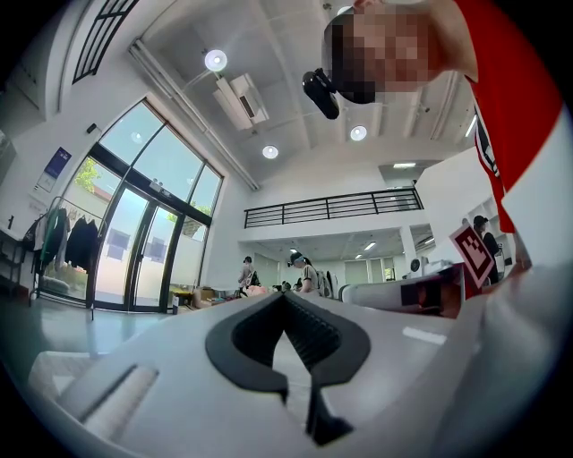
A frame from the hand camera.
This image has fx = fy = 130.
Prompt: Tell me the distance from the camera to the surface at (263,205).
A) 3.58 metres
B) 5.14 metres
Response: B) 5.14 metres

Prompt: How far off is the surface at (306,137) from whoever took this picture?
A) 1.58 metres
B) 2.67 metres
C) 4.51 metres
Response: C) 4.51 metres

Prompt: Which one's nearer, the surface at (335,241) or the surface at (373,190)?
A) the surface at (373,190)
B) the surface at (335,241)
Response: A) the surface at (373,190)

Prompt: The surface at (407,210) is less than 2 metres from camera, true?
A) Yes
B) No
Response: B) No

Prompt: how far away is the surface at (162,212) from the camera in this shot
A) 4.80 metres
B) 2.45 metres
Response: B) 2.45 metres

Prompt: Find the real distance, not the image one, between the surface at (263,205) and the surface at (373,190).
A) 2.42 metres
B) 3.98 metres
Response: B) 3.98 metres

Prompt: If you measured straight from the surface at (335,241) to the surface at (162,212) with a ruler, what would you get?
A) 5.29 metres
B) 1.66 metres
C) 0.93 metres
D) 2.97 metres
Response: A) 5.29 metres

